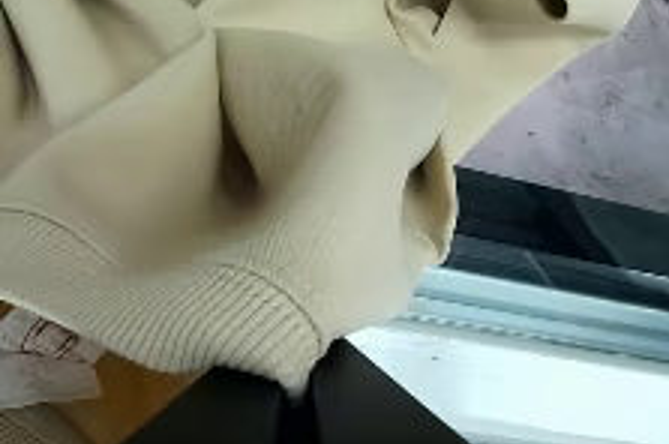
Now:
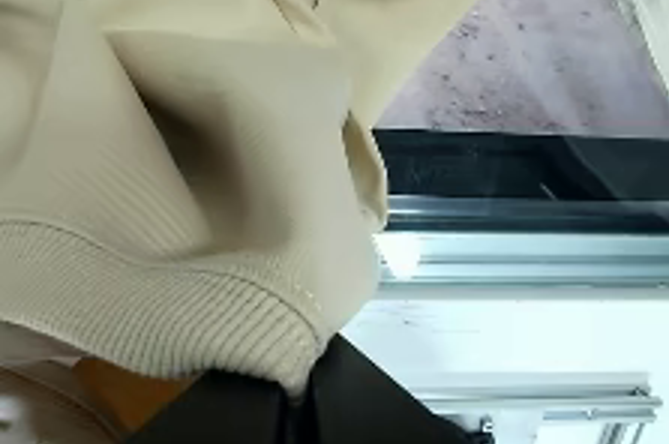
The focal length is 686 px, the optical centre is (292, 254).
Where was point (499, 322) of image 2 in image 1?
[518, 373]
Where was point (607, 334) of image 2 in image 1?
[616, 402]
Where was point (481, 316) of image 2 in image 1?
[503, 364]
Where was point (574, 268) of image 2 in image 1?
[600, 333]
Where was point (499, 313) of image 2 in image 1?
[520, 364]
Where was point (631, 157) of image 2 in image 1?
out of view
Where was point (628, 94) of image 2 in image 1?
out of view
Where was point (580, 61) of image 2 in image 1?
out of view
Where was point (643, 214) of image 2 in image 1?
out of view
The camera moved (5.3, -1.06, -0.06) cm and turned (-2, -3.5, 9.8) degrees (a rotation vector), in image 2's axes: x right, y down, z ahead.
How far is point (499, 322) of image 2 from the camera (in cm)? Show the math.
Same point in image 1: (518, 373)
Lens distortion: small
Corrected for the turn = (518, 373) rotated by (2, 3.5, -9.8) degrees = (580, 307)
Disparity in x = 580 − 499 = 81 px
Pixels from centre = 580 − 292 = 288 px
Depth = (focal length × move right − pixels from centre × move ahead) / disparity = (686 × 5.3 − 288 × (-0.06)) / 81 = (3635.8 − (-17.28)) / 81 = 3653.08 / 81 = 45.1 cm
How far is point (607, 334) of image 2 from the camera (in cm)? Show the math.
Same point in image 1: (616, 402)
Lens distortion: small
Corrected for the turn = (616, 402) rotated by (2, 3.5, -9.8) degrees = (686, 319)
Disparity in x = 686 − 607 = 79 px
Pixels from centre = 686 − 292 = 394 px
Depth = (focal length × move right − pixels from centre × move ahead) / disparity = (686 × 5.3 − 394 × (-0.06)) / 79 = (3635.8 − (-23.64)) / 79 = 3659.44 / 79 = 46.3 cm
